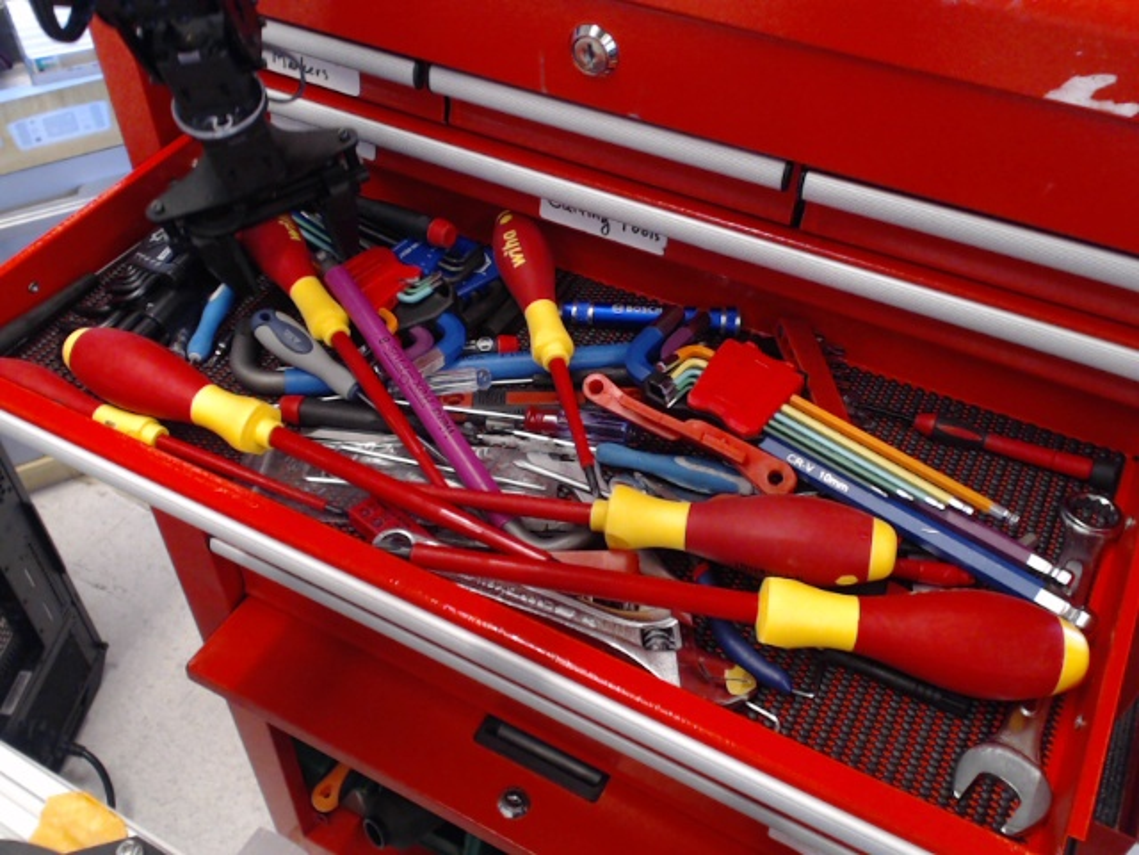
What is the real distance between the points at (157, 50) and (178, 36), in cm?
1.1
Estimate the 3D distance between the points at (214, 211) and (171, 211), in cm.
2.6
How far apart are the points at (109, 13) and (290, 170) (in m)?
0.114
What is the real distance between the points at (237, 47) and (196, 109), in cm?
3.2
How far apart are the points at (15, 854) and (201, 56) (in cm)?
30.4
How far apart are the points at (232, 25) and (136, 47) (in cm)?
4.0
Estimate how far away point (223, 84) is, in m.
0.445
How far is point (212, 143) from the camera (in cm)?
46.2
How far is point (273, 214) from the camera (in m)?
0.528
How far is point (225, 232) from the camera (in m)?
0.524
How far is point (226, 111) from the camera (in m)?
0.458
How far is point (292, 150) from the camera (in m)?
0.512
